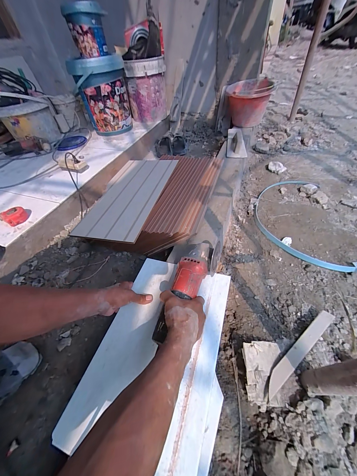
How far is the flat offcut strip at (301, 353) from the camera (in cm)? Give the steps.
Edges: (330, 313), (268, 394)
Real size ≈ 24.0 cm
Size in pixels = √((330 - 268)² + (394 - 313)²) = 102 px
Focal length ≈ 190 px
Depth = focal length × real size / size in pixels = 190 × 24.0 / 102 = 44.7 cm
